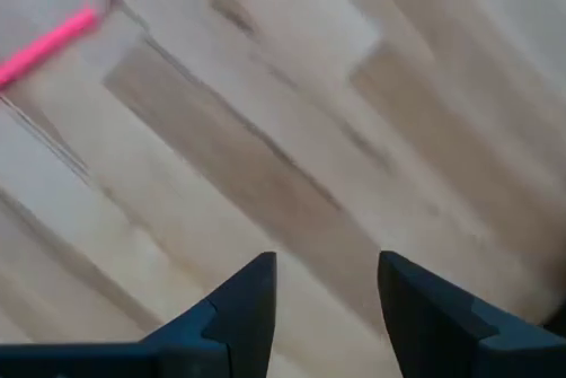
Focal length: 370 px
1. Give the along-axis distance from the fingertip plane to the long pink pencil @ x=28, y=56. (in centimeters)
12.6
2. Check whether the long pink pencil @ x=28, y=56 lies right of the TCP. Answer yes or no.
No
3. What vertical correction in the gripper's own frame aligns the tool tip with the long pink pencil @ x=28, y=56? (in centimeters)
6.2 up
